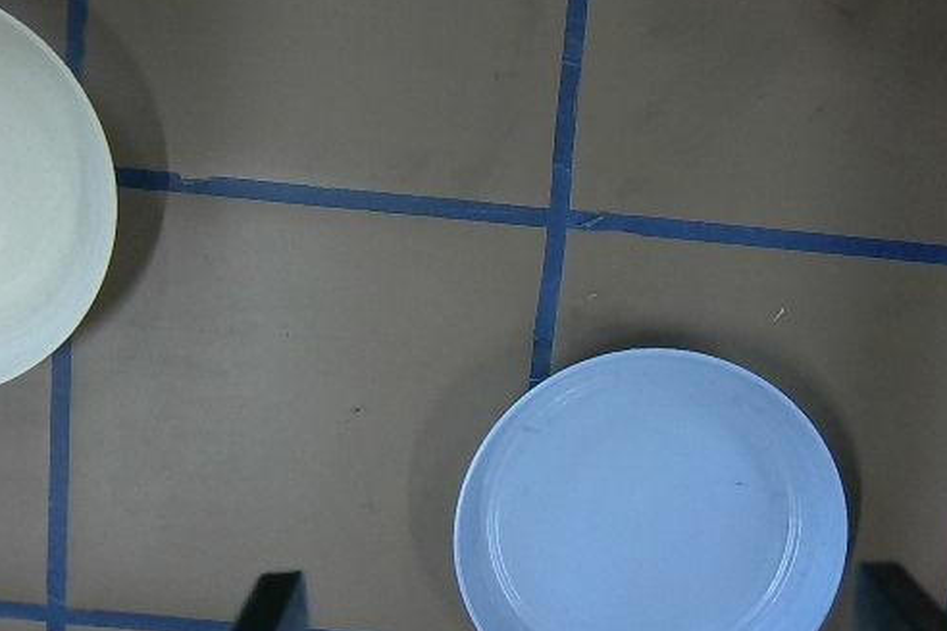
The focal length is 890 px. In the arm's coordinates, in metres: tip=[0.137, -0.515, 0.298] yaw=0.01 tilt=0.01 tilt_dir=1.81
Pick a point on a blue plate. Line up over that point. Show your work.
Blue plate: pixel (651, 524)
Spot straight below the gripper: (535, 331)
Gap right in the picture ≈ 0.061 m
Gap up in the picture ≈ -0.106 m
Picture right, in the arm's axes = (cos(yaw), sin(yaw)) = (cos(0.01), sin(0.01)) = (1.000, 0.010)
Picture up, in the arm's axes = (-sin(yaw), cos(yaw)) = (-0.010, 1.000)
Move = gap right × picture right + gap up × picture up = 0.061 × (1.000, 0.010) + (-0.106) × (-0.010, 1.000) = (0.062, -0.105) m
New position = tip + move = (0.137, -0.515) + (0.062, -0.105) = (0.199, -0.620) m
Length of the move = √(0.062² + (-0.105)²) = 0.122 m
Lined up before moving (within 0.02 m)? 0.122 ≥ 0.02, so no
